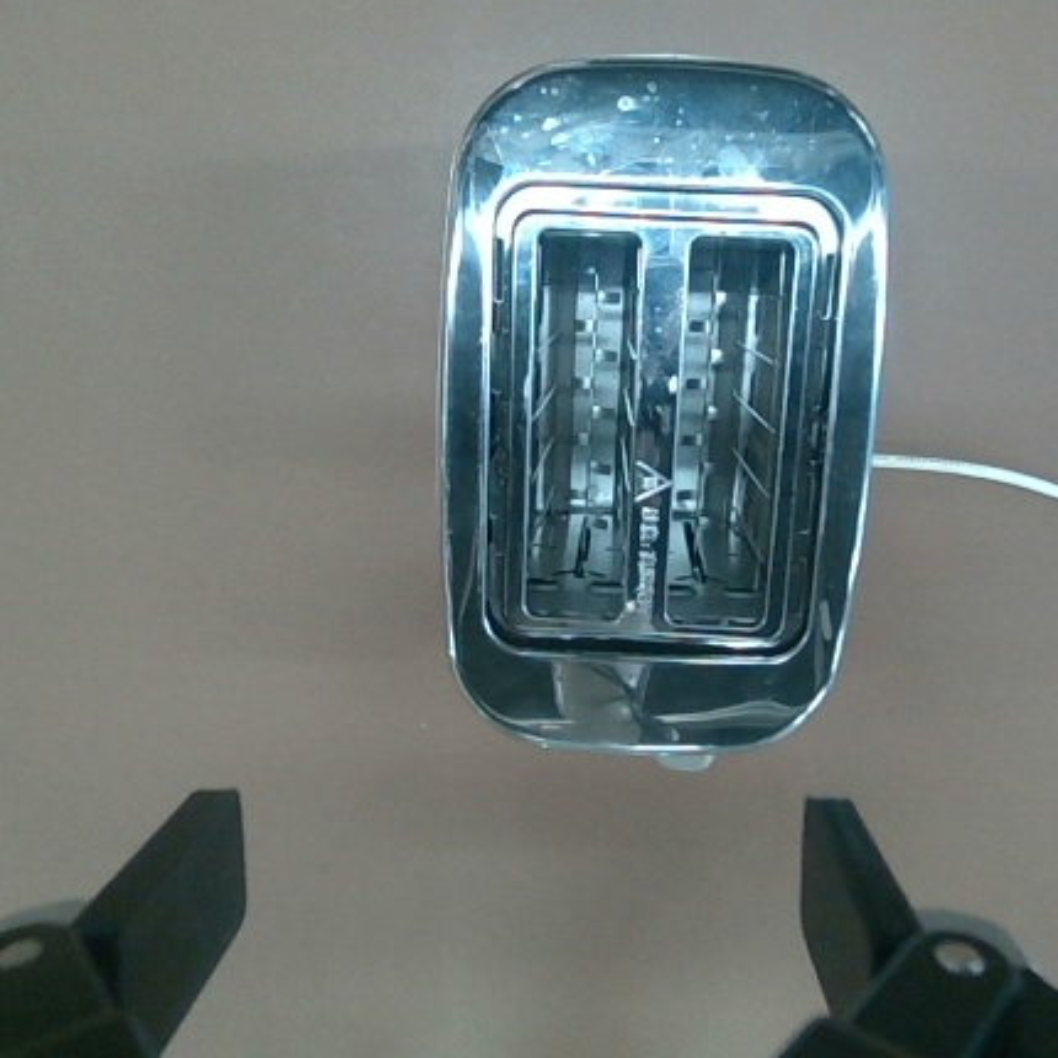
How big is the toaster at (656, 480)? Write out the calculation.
Physical span ≈ 24.5 cm
Endpoints: (647, 751), (672, 60)
Span in the image = √((672 − 647)² + (751 − 60)²) = 691 px
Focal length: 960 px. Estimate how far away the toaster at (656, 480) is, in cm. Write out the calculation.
Depth = focal length × physical span ÷ span in the image = 960 × 24.5 ÷ 691 = 34.0 cm
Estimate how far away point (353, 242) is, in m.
0.501
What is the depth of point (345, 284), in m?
0.506
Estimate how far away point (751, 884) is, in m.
0.576
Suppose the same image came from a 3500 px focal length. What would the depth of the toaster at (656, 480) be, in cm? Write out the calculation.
Depth = focal length × physical span ÷ span in the image = 3500 × 24.5 ÷ 691 = 124.1 cm
